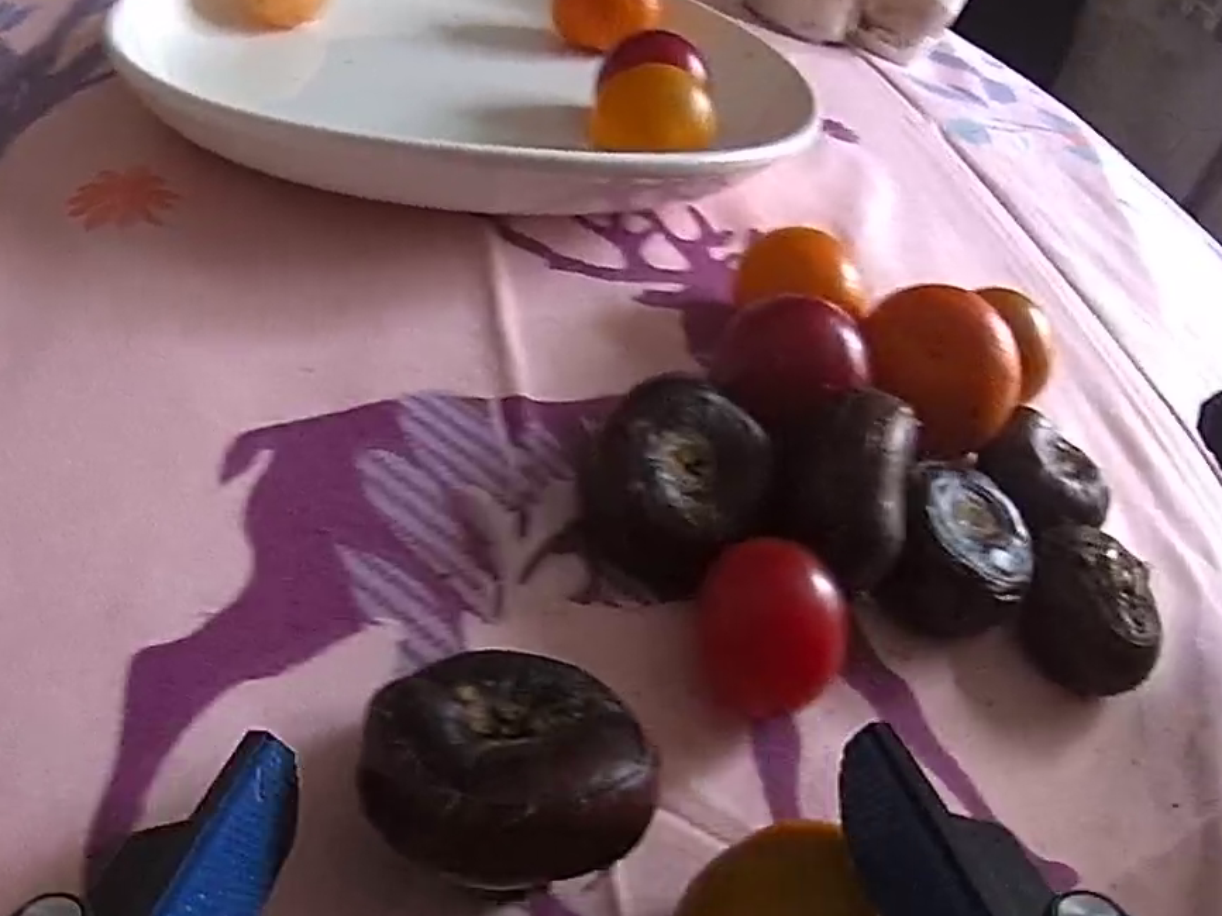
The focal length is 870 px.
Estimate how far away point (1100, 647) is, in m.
0.17
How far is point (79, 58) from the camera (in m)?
0.27
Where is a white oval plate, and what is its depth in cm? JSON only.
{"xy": [437, 88], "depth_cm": 28.4}
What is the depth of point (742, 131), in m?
0.29
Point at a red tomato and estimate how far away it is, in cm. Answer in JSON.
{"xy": [774, 616], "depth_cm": 14.2}
